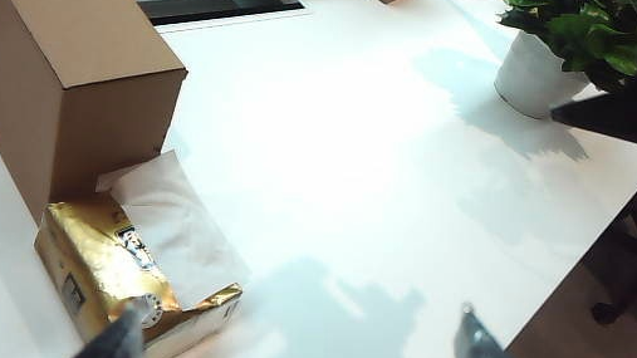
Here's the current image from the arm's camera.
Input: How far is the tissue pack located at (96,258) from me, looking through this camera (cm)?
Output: From where the picture was taken, the tissue pack located at (96,258) is about 42 centimetres away.
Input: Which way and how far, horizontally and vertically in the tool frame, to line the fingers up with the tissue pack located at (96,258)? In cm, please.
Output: To line the gripper up with the tissue pack located at (96,258) in its own frame, it should move 18 centimetres left and 22 centimetres down.
